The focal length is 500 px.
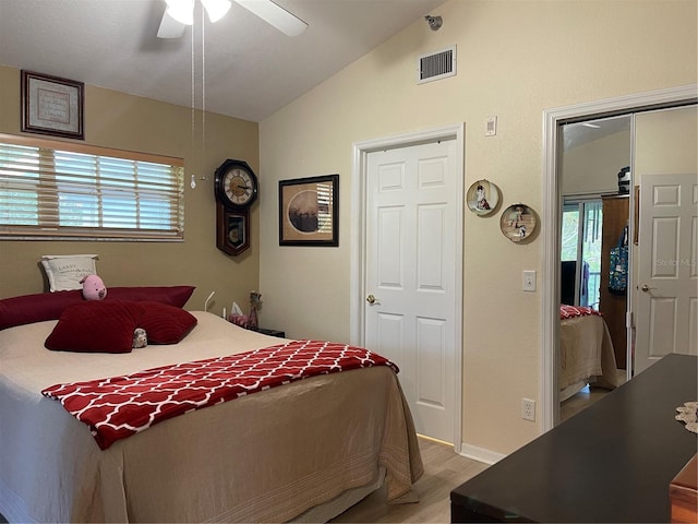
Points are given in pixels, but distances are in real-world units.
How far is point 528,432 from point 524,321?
644 mm

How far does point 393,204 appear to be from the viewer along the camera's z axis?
3623mm

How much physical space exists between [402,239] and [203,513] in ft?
7.33

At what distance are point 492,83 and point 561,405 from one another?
192 cm

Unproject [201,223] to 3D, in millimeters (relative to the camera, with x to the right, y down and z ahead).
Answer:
(-1179, -309, 4023)

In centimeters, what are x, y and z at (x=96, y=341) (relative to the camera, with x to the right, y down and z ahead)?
(-132, 41, 263)

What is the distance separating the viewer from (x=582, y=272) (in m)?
2.77

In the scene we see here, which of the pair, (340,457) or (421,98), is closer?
(340,457)

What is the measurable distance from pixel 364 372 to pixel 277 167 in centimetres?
235

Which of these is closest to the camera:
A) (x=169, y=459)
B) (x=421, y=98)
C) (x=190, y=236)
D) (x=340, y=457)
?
(x=169, y=459)

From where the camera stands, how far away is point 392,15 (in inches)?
127

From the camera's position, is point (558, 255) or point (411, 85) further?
point (411, 85)

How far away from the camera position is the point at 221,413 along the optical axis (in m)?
1.90

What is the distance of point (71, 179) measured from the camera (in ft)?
10.9

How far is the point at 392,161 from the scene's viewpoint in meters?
3.61

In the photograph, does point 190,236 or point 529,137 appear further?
point 190,236

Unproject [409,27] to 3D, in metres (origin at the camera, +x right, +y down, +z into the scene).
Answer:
(0.41, -1.57, 3.38)

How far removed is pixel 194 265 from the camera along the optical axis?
399 centimetres

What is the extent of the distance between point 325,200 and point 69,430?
258cm

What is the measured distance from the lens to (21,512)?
6.15 ft

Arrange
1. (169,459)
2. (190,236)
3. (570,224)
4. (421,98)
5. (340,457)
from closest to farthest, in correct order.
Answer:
(169,459) → (340,457) → (570,224) → (421,98) → (190,236)

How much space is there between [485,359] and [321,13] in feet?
7.67

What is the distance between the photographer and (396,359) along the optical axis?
365 cm
